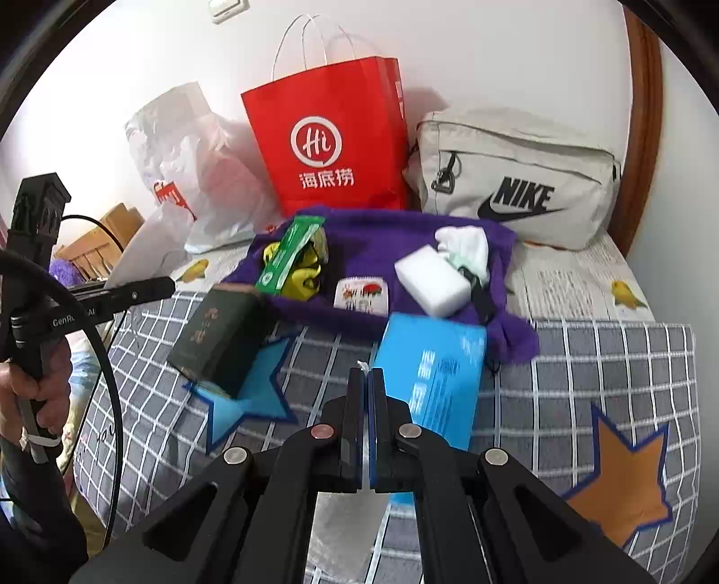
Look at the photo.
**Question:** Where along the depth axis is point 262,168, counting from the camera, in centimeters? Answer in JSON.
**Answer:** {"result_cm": 50.8}

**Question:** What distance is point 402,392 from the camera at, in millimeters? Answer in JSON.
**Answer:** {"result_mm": 194}

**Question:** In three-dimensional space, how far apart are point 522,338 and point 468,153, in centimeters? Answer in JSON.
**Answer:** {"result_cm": 26.1}

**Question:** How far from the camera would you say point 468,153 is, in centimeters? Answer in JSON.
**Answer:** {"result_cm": 32.8}

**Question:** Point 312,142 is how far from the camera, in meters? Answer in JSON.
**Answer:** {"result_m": 0.363}

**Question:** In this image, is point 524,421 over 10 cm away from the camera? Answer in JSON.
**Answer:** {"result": true}

